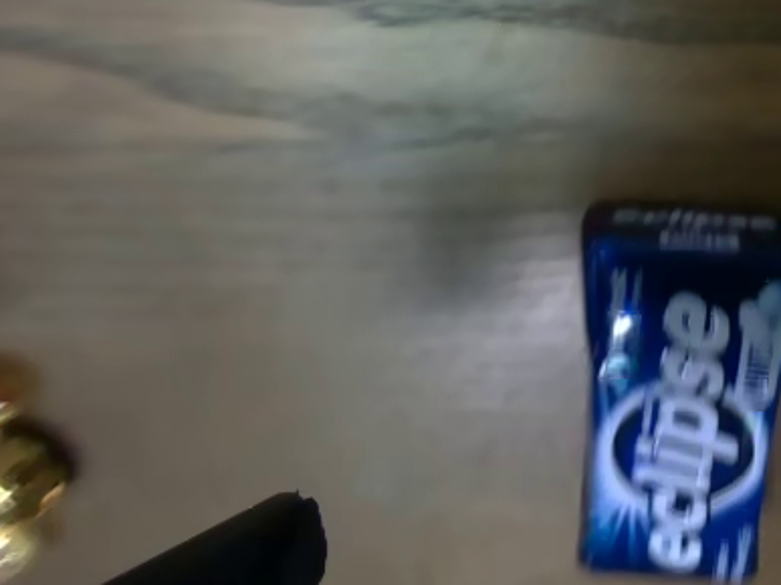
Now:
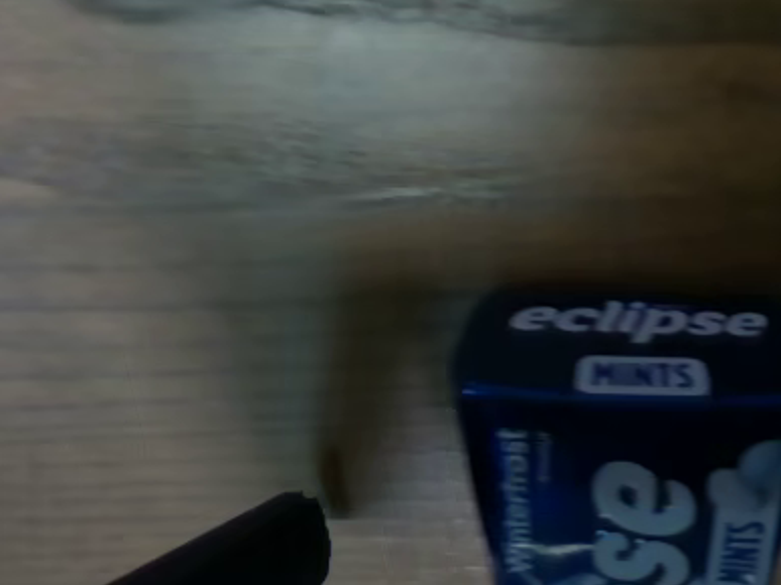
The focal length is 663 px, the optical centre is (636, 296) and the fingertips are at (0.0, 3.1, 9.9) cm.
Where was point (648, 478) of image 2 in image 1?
[701, 305]
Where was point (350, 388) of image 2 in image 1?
[501, 268]
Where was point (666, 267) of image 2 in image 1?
[710, 193]
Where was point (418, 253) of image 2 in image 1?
[547, 177]
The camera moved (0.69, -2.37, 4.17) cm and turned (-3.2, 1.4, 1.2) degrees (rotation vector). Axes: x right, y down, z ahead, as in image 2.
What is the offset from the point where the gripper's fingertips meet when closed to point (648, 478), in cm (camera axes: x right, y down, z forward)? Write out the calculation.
Match in image 1: (701, 305)
Lens distortion: small
Corrected for the turn = (701, 305) rotated by (3.2, -1.4, -1.2) degrees = (685, 267)
Parallax in y = 267 - 478 = -211 px
Pixels from centre = 267 - 296 = -29 px
Depth = (focal length * move down - pixels from centre * move ahead) / parallax = (663 * (-2.37) - (-29) * 4.17) / (-211) = (-1571.31 - (-120.93)) / (-211) = -1450.38 / (-211) = 6.9 cm
Right of the camera = (x - centre x) * depth / focal length = (648 - 636) * 6.9 / 663 = 0.1 cm
Down from the camera = (y - centre y) * depth / focal length = (478 - 296) * 6.9 / 663 = 1.9 cm
From the fingertips = (right, down, depth) - fingertips = (0.1, 1.9, 6.9) - (0.0, 3.1, 9.9) = (0.1, -1.2, -3.0) cm
Is that point where the fingertips would close? no
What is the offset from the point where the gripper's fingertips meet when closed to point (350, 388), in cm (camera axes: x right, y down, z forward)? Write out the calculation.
Match in image 1: (501, 268)
Lens distortion: small
Corrected for the turn = (501, 268) rotated by (3.2, -1.4, -1.2) degrees = (483, 234)
Parallax in y = 234 - 388 = -154 px
Pixels from centre = 234 - 296 = -62 px
Depth = (focal length * move down - pixels from centre * move ahead) / parallax = (663 * (-2.37) - (-62) * 4.17) / (-154) = (-1571.31 - (-258.54)) / (-154) = -1312.77 / (-154) = 8.5 cm
Right of the camera = (x - centre x) * depth / focal length = (350 - 636) * 8.5 / 663 = -3.7 cm
Down from the camera = (y - centre y) * depth / focal length = (388 - 296) * 8.5 / 663 = 1.2 cm
From the fingertips = (right, down, depth) - fingertips = (-3.7, 1.2, 8.5) - (0.0, 3.1, 9.9) = (-3.7, -1.9, -1.4) cm
Is that point where the fingertips would close? no
